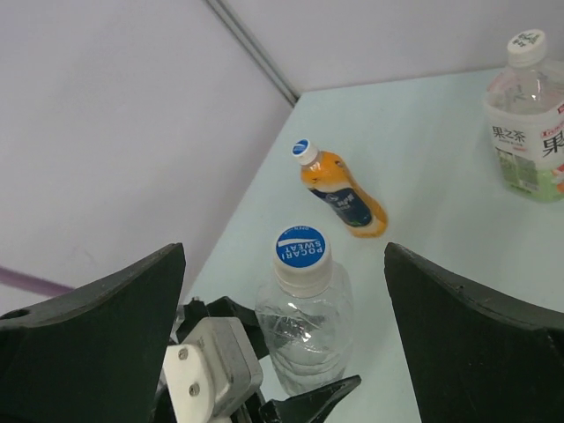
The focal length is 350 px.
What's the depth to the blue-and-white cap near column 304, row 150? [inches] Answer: 17.4 inches, roughly.
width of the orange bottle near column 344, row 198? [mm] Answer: Close to 53 millimetres.
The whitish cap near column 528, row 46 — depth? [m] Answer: Looks like 0.309 metres.
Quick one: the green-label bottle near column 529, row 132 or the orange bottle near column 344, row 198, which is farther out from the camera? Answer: The orange bottle lies farther out.
